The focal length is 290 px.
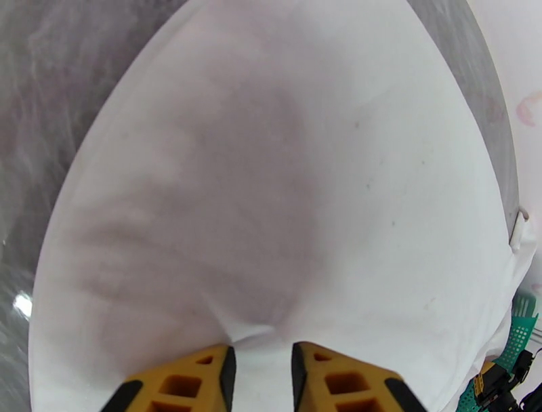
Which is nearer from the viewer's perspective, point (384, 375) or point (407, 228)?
point (384, 375)

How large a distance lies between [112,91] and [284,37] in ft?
0.18

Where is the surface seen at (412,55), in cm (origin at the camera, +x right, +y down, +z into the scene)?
(7.4, -7.7, 10.9)

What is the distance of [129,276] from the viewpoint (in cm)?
7.1

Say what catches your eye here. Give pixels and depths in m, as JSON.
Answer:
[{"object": "cloth", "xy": [284, 203], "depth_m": 0.090}]

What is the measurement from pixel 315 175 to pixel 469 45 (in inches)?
7.58

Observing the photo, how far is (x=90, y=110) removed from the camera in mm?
59

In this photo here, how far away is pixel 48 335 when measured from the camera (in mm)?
61

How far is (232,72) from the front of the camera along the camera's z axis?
0.07 m

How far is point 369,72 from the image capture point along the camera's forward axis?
0.10m

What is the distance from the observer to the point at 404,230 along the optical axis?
0.12 meters

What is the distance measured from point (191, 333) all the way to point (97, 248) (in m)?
0.04

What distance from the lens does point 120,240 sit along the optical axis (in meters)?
0.07

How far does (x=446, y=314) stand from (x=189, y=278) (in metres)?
0.19

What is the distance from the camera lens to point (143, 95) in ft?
0.21

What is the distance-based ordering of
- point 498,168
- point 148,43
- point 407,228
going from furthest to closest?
1. point 498,168
2. point 407,228
3. point 148,43

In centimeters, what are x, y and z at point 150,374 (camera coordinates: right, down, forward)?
(-3.1, 4.5, 6.5)

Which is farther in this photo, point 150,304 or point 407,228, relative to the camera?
point 407,228
